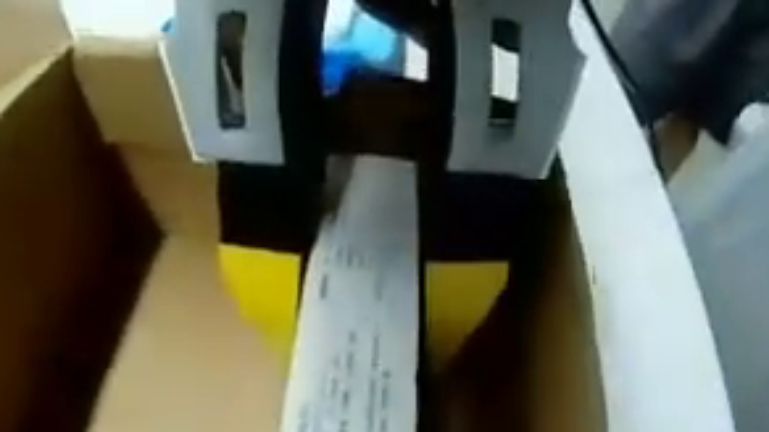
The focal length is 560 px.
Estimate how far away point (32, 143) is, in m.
0.147
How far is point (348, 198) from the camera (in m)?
0.146
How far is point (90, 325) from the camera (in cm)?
18.2
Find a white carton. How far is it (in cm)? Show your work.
Pixel: (346, 388)
Edge pixels: (291, 376), (417, 379)
Size in pixels = √((417 − 291)² + (379 − 376)²) = 126 px
True size ≈ 2.7 cm
Depth = focal length × true size / size in pixels = 560 × 2.7 / 126 = 12.0 cm
